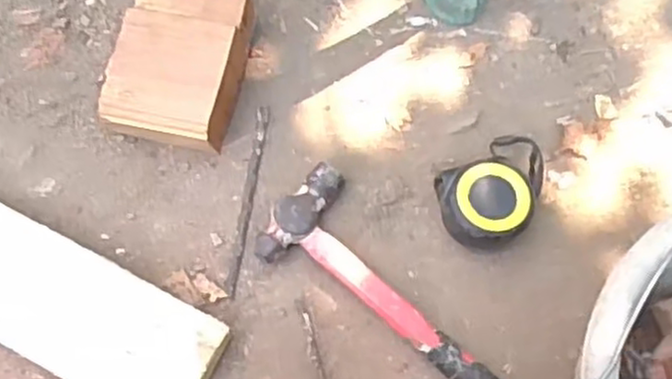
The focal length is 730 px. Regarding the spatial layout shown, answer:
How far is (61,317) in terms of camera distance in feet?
1.811

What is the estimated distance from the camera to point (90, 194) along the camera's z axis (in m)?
0.606

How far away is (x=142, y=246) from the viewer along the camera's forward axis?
23.53 inches

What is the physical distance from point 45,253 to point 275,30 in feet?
0.911

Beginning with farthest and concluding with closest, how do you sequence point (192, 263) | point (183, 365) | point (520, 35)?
point (520, 35), point (192, 263), point (183, 365)

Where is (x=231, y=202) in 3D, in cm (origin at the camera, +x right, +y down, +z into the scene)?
(-8.8, 1.1, 60.9)

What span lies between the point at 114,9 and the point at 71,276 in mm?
249

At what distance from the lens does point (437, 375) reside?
22.63 inches

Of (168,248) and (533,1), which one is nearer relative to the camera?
(168,248)

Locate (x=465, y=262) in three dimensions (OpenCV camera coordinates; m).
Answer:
(0.107, 0.061, 0.609)

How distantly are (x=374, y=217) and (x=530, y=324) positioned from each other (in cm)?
15.4

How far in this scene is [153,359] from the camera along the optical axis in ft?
1.776

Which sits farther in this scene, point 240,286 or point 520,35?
point 520,35

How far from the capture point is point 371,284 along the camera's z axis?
22.40 inches

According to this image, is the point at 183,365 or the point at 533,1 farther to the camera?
the point at 533,1

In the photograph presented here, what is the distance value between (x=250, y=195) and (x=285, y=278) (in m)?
0.077

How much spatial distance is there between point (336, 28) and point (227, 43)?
117 mm

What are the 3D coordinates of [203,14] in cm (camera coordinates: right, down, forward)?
(-10.9, -14.4, 59.5)

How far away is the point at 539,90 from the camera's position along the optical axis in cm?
65.1

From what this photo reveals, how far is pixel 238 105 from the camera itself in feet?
2.069

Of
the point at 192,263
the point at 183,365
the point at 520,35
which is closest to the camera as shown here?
the point at 183,365

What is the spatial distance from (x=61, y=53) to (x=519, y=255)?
1.429 feet

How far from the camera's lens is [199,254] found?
23.54 inches
